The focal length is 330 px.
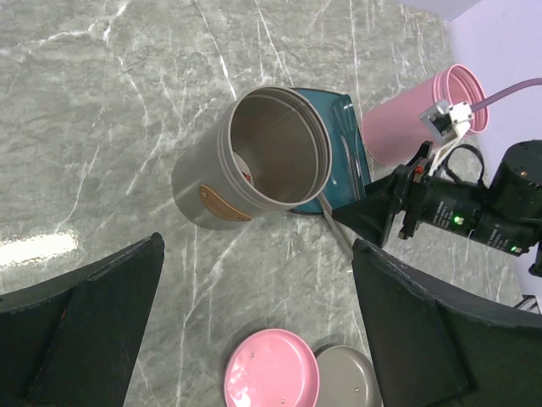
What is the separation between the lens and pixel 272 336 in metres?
0.391

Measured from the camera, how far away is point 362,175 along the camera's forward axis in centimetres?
52.0

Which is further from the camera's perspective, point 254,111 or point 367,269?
point 254,111

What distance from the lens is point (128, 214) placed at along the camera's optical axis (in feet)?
1.146

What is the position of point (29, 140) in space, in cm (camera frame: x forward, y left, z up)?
(31.5, 23.1, 6.3)

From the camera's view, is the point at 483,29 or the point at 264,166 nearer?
the point at 264,166

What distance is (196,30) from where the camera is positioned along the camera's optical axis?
0.435 meters

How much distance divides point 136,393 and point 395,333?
1.041 ft

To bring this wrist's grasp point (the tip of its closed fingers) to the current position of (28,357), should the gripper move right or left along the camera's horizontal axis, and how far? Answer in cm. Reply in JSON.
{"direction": "left", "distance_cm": 4.5}

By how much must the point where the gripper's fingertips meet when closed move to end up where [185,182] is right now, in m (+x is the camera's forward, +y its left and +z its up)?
(0.190, 0.080, 0.041)

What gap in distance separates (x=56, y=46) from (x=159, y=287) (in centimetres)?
27.4

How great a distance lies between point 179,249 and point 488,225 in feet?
1.081

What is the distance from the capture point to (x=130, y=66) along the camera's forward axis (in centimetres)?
38.0

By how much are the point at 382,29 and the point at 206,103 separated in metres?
0.448

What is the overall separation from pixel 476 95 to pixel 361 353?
16.33 inches

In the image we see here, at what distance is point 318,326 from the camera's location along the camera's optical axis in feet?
1.468

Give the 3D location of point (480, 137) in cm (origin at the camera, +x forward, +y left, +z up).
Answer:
(81.8, -52.5, 16.9)

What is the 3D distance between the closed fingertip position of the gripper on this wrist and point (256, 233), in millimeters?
276

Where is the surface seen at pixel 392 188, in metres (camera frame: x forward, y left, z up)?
(0.361, -0.134, 0.018)

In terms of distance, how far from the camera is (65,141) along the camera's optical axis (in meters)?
0.331

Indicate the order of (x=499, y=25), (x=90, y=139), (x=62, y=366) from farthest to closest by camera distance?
(x=499, y=25), (x=90, y=139), (x=62, y=366)

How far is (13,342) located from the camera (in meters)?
0.065

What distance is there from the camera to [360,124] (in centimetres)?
57.1

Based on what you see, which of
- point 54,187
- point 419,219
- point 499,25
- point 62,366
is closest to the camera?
point 62,366

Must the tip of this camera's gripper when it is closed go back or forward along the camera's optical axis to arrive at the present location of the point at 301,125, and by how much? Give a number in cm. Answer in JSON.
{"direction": "forward", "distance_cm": 17.2}

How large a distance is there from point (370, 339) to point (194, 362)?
0.947ft

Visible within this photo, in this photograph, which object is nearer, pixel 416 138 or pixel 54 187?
pixel 54 187
